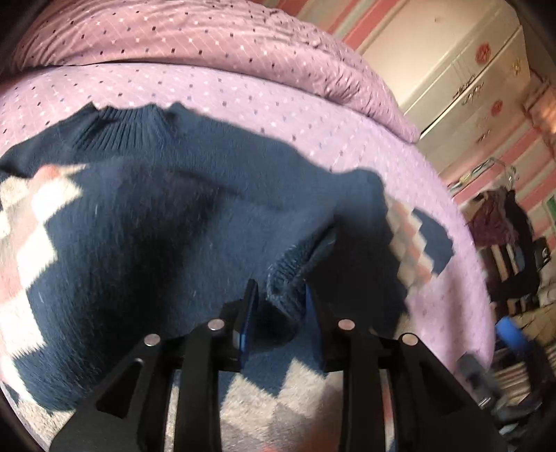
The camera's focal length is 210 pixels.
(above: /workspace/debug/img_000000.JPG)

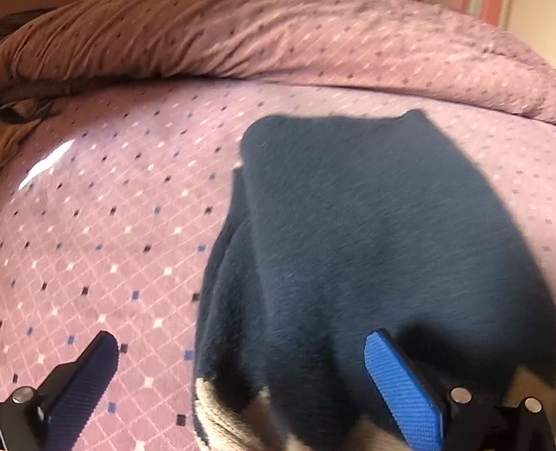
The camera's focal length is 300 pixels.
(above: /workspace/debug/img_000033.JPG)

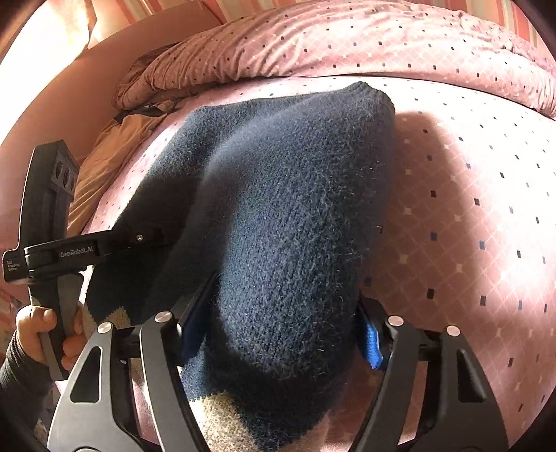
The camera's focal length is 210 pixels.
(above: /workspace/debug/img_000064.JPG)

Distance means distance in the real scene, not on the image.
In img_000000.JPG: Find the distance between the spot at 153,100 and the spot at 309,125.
26.2 cm
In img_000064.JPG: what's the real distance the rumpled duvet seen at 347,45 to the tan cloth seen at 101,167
70.8 cm
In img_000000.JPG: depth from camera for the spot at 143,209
11.2 cm
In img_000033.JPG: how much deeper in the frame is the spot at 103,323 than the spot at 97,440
6.5 cm
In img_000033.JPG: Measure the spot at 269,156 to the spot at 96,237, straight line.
19.0 cm
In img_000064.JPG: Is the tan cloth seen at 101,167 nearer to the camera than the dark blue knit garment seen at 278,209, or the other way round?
the dark blue knit garment
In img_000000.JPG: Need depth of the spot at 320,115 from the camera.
40.6 cm
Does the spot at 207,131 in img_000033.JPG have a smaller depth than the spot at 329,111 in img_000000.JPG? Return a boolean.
true
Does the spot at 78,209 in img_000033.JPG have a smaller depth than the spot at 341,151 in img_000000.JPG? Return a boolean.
true
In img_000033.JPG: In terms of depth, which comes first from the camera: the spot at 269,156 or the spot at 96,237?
the spot at 269,156
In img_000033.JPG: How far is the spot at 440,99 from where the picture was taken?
50.9 cm
